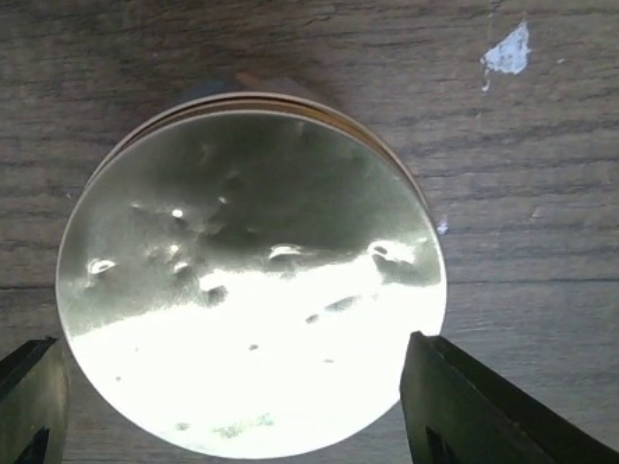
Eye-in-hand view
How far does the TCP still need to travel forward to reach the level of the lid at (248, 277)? 2.0 cm
